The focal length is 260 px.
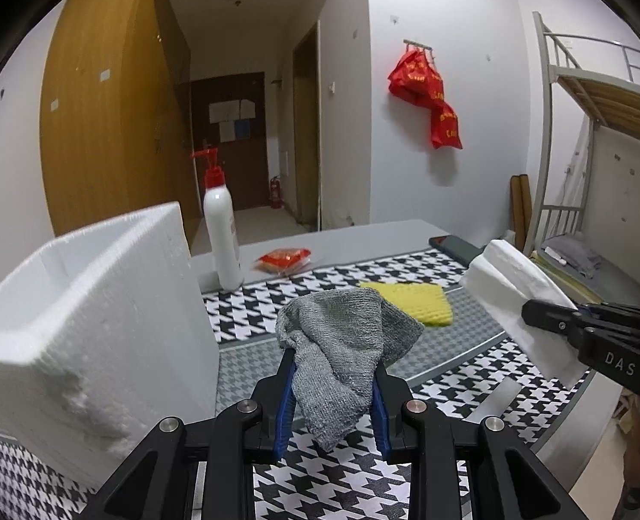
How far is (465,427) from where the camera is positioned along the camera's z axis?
0.199 feet

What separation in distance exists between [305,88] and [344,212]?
1565 millimetres

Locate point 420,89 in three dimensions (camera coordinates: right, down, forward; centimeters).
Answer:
(49.4, -88.9, 108.2)

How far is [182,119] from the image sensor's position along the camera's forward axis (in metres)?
2.455

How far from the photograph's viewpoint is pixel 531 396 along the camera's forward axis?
170 mm

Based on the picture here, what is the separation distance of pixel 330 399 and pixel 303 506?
112 mm

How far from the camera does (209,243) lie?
262.3 cm

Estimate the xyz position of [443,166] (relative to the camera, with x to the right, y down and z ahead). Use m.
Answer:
(0.750, -0.593, 1.442)

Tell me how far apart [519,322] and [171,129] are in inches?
105.98

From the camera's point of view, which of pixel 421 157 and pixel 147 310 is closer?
pixel 147 310

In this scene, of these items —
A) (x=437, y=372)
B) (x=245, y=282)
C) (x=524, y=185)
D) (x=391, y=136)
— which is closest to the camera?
(x=437, y=372)

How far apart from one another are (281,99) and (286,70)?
0.467 metres

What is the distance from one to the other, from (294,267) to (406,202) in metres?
1.249

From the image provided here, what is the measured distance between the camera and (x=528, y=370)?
0.198m

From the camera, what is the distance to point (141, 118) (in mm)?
1186

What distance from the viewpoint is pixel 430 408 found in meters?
0.068

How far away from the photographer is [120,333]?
0.288ft

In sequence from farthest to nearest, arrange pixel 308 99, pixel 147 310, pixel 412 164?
1. pixel 308 99
2. pixel 412 164
3. pixel 147 310

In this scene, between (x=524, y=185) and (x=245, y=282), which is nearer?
(x=245, y=282)

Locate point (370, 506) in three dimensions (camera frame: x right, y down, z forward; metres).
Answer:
(0.031, 0.160, 0.114)

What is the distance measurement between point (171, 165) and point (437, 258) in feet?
7.784

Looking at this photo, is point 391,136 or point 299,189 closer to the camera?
point 391,136

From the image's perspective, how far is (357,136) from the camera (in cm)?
138.5
